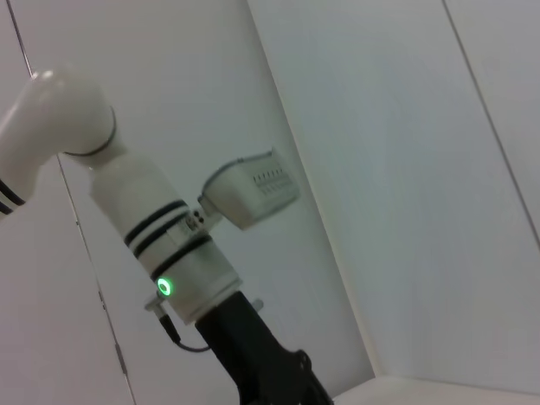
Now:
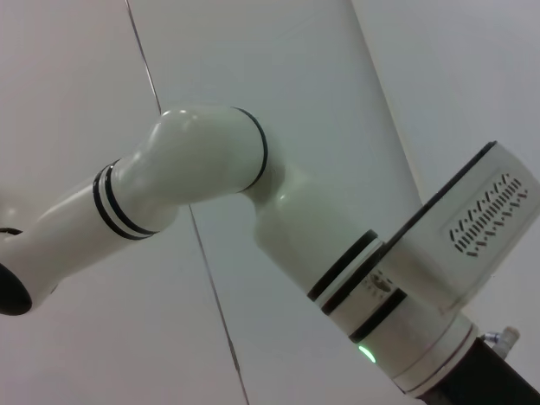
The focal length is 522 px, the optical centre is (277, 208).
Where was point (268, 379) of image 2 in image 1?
[158, 383]
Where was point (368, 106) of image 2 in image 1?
[262, 105]
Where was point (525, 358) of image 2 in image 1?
[407, 348]
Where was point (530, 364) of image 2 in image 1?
[411, 353]
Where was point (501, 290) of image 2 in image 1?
[385, 283]
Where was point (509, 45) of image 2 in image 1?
[388, 50]
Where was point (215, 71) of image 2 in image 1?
[100, 62]
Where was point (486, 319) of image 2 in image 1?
[373, 312]
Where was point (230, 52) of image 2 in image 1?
[117, 43]
